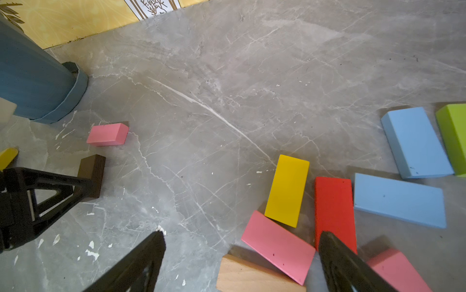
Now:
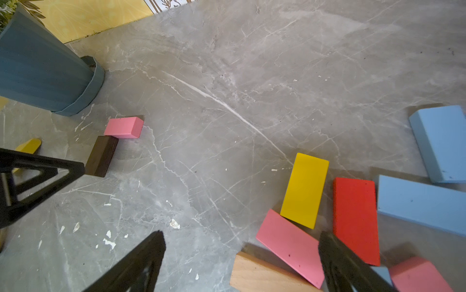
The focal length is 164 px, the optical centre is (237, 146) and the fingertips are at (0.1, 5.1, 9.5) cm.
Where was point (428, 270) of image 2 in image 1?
[400, 260]
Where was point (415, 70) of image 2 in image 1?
[385, 75]
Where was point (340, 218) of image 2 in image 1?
[321, 216]
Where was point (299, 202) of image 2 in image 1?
[283, 202]
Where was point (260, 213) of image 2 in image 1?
[245, 215]
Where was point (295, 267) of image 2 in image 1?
[279, 266]
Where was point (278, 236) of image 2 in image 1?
[263, 237]
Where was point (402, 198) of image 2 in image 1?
[376, 194]
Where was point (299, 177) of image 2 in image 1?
[282, 178]
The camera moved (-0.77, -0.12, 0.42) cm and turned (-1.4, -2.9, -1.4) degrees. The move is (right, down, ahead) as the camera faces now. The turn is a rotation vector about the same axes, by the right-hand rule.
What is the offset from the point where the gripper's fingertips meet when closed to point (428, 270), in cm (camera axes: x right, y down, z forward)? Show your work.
Same point in image 1: (400, 260)
Lens distortion: small
Without the rotation = (400, 260) rotated by (1.4, 2.9, 1.4) degrees = (411, 264)
Disparity in x = 411 - 428 = -17 px
Pixels from centre = 411 - 237 = 174 px
Depth = (focal length · move right - pixels from centre · move ahead) / disparity = (164 · (-0.77) - 174 · 0.42) / (-17) = (-126.28 - 73.08) / (-17) = -199.36 / (-17) = 11.7 cm
Right of the camera ≈ 13.6 cm
Down from the camera ≈ 8.3 cm
Offset = (right, down, depth) - fingertips = (13.6, 8.3, 11.7) - (0.1, 5.1, 9.5) = (13.5, 3.2, 2.2) cm
Between the fingers? no
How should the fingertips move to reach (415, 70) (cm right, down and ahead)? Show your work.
Same point in image 1: (385, 75)
Lens distortion: small
Without the rotation = (385, 75) rotated by (1.4, 2.9, 1.4) degrees = (404, 70)
Disparity in x = 404 - 415 = -11 px
Pixels from centre = 404 - 237 = 167 px
Depth = (focal length · move right - pixels from centre · move ahead) / disparity = (164 · (-0.77) - 167 · 0.42) / (-11) = (-126.28 - 70.14) / (-11) = -196.42 / (-11) = 17.9 cm
Right of the camera ≈ 19.3 cm
Down from the camera ≈ -7.7 cm
Offset = (right, down, depth) - fingertips = (19.3, -7.7, 17.9) - (0.1, 5.1, 9.5) = (19.2, -12.8, 8.4) cm
Between the fingers? no
